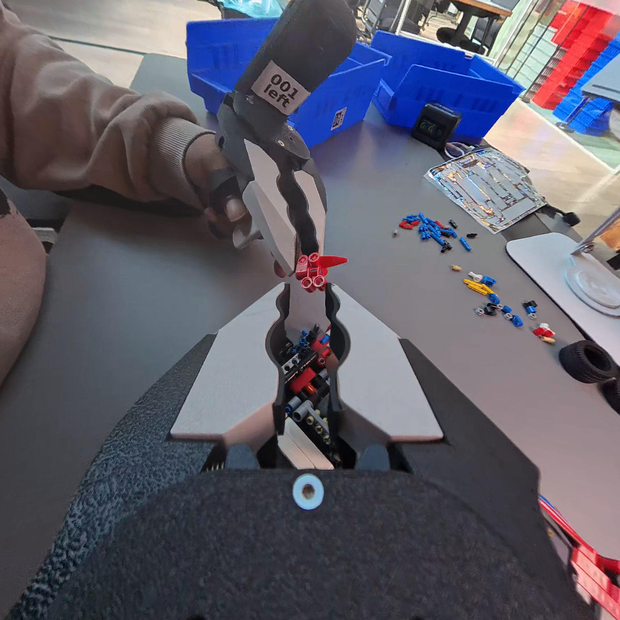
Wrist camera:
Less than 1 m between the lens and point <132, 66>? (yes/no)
no
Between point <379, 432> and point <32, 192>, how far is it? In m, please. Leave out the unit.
0.458
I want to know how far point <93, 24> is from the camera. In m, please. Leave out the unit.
2.369
